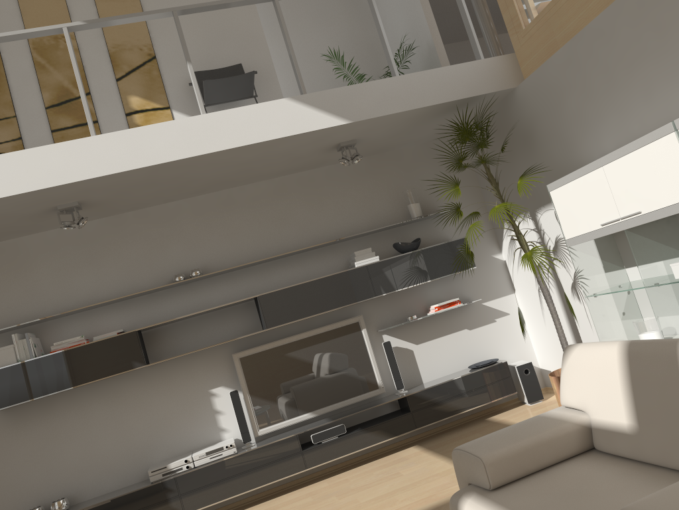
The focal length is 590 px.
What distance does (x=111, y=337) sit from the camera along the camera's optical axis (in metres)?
4.71

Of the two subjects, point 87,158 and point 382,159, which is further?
point 382,159

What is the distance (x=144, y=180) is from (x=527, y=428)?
328 cm

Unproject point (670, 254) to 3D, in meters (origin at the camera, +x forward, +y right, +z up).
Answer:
(3.70, 2.08, 0.01)

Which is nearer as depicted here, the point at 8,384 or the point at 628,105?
the point at 628,105

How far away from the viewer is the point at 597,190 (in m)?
3.81

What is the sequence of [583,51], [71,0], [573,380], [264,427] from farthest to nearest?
[71,0], [264,427], [583,51], [573,380]

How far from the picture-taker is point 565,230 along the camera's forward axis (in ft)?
13.8

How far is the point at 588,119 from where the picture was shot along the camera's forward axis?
428 centimetres

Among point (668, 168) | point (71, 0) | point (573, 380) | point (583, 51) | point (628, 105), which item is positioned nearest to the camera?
point (573, 380)

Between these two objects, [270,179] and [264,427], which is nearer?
[264,427]

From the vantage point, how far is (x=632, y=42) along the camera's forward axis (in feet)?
12.2

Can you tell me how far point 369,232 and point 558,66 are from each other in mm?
2119

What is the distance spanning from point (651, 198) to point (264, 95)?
3.59 metres

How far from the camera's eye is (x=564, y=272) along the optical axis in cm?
502

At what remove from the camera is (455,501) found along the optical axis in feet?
8.15

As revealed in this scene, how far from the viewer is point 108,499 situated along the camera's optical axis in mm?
4525

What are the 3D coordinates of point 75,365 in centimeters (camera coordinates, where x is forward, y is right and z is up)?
(462, -207, -87)

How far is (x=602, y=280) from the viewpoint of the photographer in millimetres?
4254

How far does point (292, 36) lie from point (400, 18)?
4.24 feet

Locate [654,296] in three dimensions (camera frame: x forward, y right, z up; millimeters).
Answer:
(3625, 1944, -255)

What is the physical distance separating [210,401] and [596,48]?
13.3ft

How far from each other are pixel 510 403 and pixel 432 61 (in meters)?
3.63
